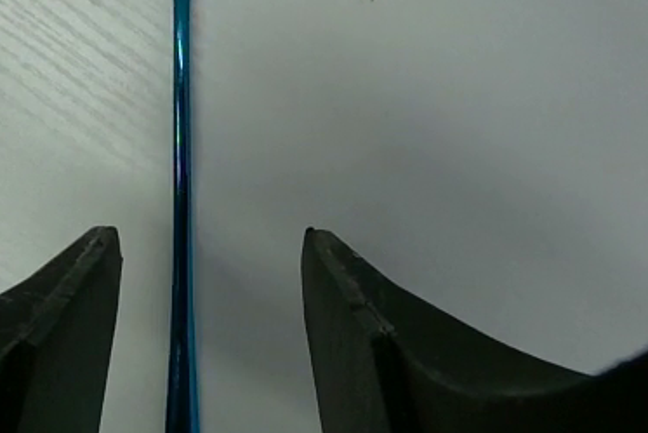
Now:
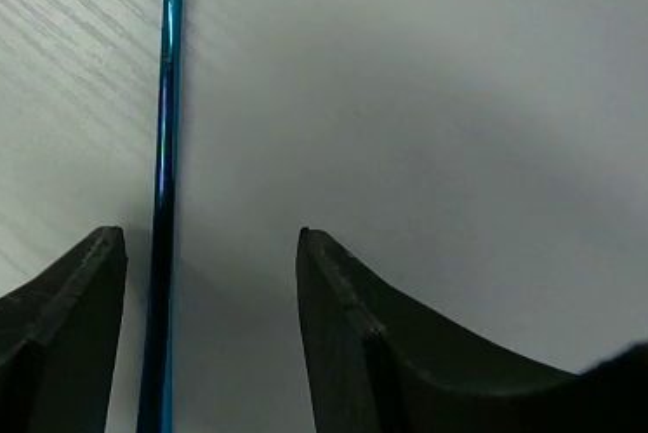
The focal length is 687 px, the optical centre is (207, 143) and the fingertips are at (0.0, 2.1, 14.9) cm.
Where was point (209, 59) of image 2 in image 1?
[213, 79]
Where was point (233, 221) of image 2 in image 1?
[240, 215]
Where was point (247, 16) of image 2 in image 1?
[244, 41]
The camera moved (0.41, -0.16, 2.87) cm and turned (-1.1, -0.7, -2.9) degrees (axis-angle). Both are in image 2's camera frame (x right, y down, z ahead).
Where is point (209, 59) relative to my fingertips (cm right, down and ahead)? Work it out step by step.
Match in image 1: (213, 79)
Lens distortion: small
Corrected for the turn = (213, 79) rotated by (1.1, 0.7, 2.9) degrees = (225, 66)
Parallax in x = 225 - 209 = 16 px
Pixels from centre = 225 - 207 = 18 px
Depth = (focal length * move right - pixels from centre * move ahead) / parallax = (687 * 0.41 - 18 * 2.87) / 16 = (281.67 - 51.66) / 16 = 230.01 / 16 = 14.4 cm
Right of the camera = (x - centre x) * depth / focal length = (209 - 207) * 14.4 / 687 = 0.0 cm
Down from the camera = (y - centre y) * depth / focal length = (59 - 143) * 14.4 / 687 = -1.8 cm
From the fingertips = (right, down, depth) - fingertips = (0.0, -1.8, 14.4) - (0.0, 2.1, 14.9) = (0.0, -3.9, -0.5) cm
Between the fingers? no
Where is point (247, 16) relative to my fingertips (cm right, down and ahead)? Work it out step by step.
Match in image 1: (244, 41)
Lens distortion: small
Corrected for the turn = (244, 41) rotated by (1.1, 0.7, 2.9) degrees = (258, 30)
Parallax in y = 30 - 16 = 14 px
Pixels from centre = 30 - 143 = -113 px
Depth = (focal length * move down - pixels from centre * move ahead) / parallax = (687 * (-0.16) - (-113) * 2.87) / 14 = (-109.92 - (-324.31)) / 14 = 214.39 / 14 = 15.3 cm
Right of the camera = (x - centre x) * depth / focal length = (247 - 207) * 15.3 / 687 = 0.9 cm
Down from the camera = (y - centre y) * depth / focal length = (16 - 143) * 15.3 / 687 = -2.8 cm
From the fingertips = (right, down, depth) - fingertips = (0.9, -2.8, 15.3) - (0.0, 2.1, 14.9) = (0.9, -4.9, 0.4) cm
Between the fingers? no
